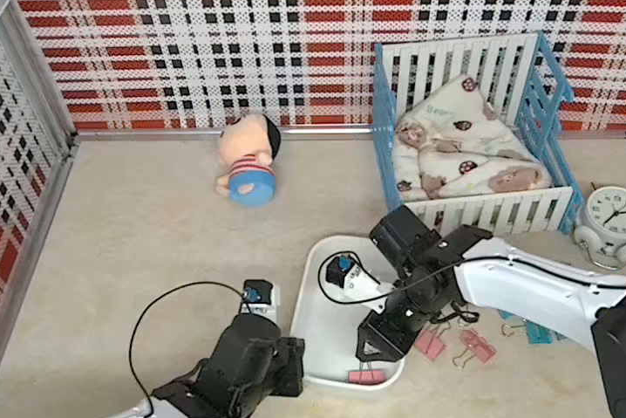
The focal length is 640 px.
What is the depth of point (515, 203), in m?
1.022
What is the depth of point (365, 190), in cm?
115.4
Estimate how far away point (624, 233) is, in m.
1.042
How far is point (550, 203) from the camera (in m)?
1.033
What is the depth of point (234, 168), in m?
1.094
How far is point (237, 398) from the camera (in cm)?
69.4
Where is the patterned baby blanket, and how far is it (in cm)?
(452, 144), 119.2 cm
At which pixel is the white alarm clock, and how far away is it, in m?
(615, 225), 1.047 m
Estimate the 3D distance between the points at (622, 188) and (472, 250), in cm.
53.0
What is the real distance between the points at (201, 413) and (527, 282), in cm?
34.8
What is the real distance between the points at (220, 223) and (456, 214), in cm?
40.3
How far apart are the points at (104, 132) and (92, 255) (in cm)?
31.9
